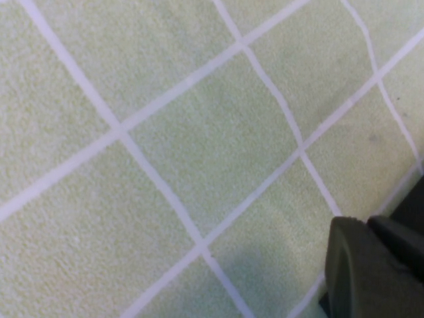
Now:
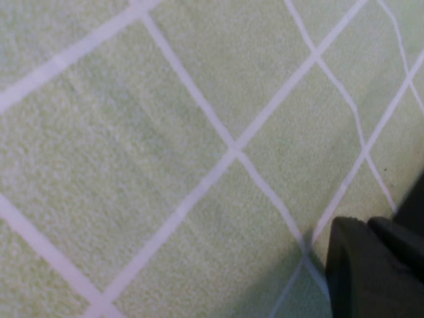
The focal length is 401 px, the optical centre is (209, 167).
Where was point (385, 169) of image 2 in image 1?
[398, 98]
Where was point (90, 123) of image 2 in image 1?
out of view
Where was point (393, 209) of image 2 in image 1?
[404, 136]
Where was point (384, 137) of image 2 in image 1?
[400, 68]
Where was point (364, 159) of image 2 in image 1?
[376, 84]
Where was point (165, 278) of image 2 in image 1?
[169, 126]
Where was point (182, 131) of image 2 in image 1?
[194, 16]
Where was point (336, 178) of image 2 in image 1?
[341, 91]
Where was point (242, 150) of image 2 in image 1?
[248, 44]
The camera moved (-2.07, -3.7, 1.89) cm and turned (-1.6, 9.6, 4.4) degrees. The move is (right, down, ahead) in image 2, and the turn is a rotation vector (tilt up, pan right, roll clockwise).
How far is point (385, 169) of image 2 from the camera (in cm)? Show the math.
In image 1: (398, 98)
Lens distortion: small
Corrected for the turn = (398, 98) rotated by (1.6, -9.6, -4.4) degrees = (316, 80)
Shift in y = 80 - 169 = -89 px
Pixels from centre = 80 - 167 = -87 px
Depth = (focal length * move down - pixels from centre * move ahead) / shift = (401 * (-3.7) - (-87) * 1.89) / (-89) = (-1483.7 - (-164.43)) / (-89) = -1319.27 / (-89) = 14.8 cm
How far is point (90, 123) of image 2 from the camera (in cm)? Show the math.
In image 1: out of view, so can't triangulate
Estimated depth ≈ 8.0 cm
